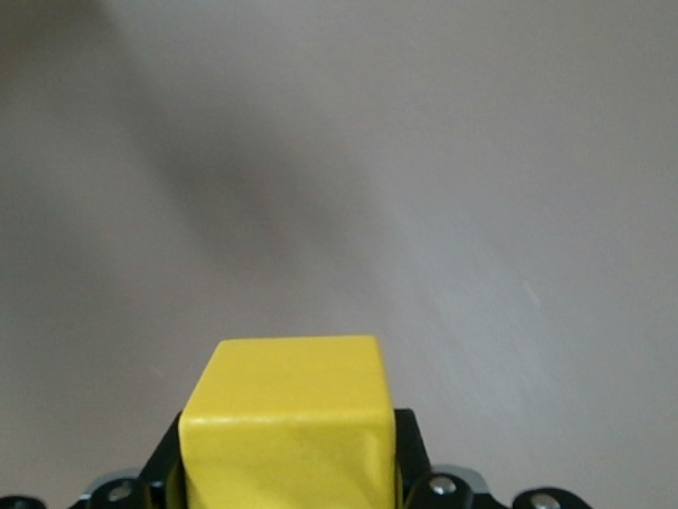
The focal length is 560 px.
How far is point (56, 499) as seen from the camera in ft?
1.41

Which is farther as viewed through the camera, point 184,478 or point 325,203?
point 325,203

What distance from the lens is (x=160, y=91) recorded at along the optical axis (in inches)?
15.92

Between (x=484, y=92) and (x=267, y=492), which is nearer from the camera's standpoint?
(x=267, y=492)

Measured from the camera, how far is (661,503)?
41.2 centimetres

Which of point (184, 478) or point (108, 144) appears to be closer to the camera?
point (184, 478)

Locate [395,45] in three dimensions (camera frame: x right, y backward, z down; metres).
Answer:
(0.041, -0.397, -0.151)

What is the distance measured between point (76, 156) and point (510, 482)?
403 mm

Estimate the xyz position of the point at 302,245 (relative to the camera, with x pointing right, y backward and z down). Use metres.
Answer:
(-0.027, -0.409, -0.007)

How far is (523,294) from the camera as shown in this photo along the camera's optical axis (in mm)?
406

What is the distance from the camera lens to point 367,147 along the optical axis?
0.40 m

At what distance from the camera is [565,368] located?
0.41 meters

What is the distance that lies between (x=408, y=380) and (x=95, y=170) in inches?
11.03

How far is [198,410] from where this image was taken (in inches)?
5.18

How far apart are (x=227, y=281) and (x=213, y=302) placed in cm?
1.9

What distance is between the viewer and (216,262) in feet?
1.35

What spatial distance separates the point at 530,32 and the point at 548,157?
9.1cm

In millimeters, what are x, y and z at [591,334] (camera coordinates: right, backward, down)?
(183, -406, 58)

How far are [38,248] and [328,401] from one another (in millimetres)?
364

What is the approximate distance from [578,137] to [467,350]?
173 mm

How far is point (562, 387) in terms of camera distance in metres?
0.41
